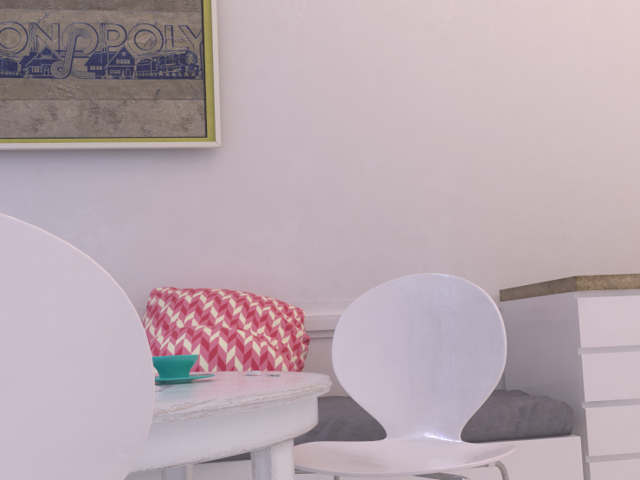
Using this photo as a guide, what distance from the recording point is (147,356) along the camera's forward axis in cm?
78

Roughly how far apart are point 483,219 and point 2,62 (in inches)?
72.1

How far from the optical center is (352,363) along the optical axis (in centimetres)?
188

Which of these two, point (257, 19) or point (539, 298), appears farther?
point (257, 19)

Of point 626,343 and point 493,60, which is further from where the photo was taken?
point 493,60

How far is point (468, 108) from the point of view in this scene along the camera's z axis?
2996 millimetres

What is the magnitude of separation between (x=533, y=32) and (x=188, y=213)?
154 centimetres

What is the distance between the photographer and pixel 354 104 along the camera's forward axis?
2944mm

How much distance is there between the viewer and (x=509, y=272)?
293 cm

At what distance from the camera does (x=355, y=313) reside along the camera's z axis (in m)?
1.91

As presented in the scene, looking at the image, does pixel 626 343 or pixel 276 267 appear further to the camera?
pixel 276 267

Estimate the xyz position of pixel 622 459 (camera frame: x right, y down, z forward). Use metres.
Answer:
(0.88, 0.64, 2.19)

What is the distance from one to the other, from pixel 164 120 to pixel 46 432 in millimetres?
2172

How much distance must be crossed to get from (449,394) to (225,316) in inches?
35.7

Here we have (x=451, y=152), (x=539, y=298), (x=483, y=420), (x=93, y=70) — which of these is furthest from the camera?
(x=451, y=152)

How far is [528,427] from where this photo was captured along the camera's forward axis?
211 centimetres

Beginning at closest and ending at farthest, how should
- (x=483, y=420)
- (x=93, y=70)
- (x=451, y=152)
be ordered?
(x=483, y=420) → (x=93, y=70) → (x=451, y=152)

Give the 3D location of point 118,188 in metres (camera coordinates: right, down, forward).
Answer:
(-0.73, -0.18, 2.80)

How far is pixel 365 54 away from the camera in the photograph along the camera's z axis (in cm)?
297

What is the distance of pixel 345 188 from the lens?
9.51ft

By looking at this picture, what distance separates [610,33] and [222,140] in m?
1.63

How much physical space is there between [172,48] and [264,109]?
39 centimetres

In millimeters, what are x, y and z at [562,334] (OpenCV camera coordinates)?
(745, 291, 2325)
